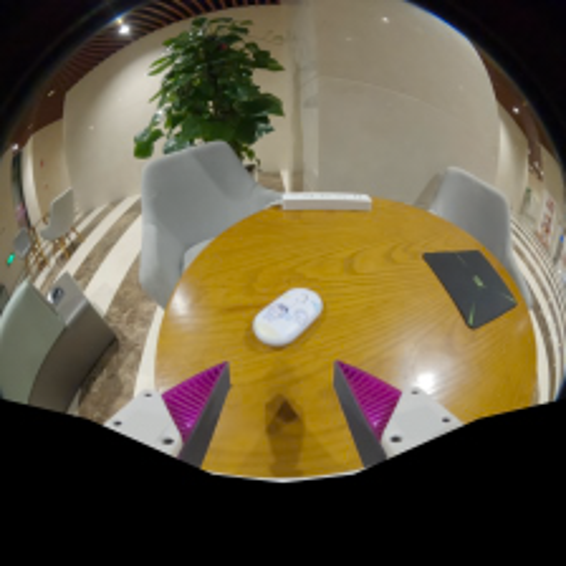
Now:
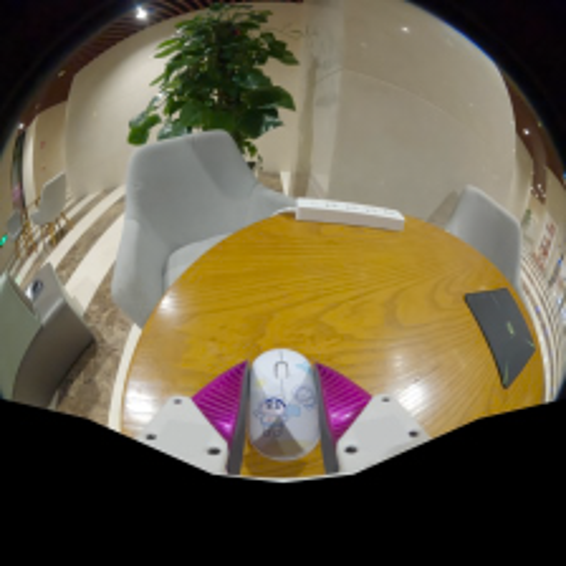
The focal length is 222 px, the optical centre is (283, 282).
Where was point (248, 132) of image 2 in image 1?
[244, 139]
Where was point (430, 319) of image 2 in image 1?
[384, 269]
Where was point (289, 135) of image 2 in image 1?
[285, 135]
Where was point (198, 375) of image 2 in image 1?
[214, 307]
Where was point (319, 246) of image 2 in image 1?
[298, 226]
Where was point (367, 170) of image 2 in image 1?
[351, 163]
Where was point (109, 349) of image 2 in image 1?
[132, 345]
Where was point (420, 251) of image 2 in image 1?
[385, 224]
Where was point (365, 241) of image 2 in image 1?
[336, 220]
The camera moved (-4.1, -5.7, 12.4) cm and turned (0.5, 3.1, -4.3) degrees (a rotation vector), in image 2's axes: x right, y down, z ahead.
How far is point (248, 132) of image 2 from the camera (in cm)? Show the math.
In image 1: (244, 139)
Lens distortion: too large to triangulate
Estimated depth: about 95.4 cm
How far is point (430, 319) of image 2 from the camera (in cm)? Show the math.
In image 1: (384, 269)
Lens distortion: too large to triangulate
Estimated depth: about 24.9 cm
